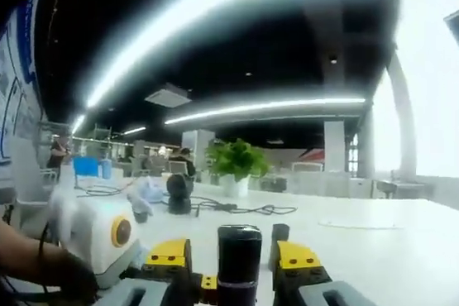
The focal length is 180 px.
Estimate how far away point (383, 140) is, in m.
2.568
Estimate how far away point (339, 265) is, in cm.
23.6
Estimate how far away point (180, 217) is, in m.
0.504
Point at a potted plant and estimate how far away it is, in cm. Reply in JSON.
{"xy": [236, 160], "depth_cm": 88.1}
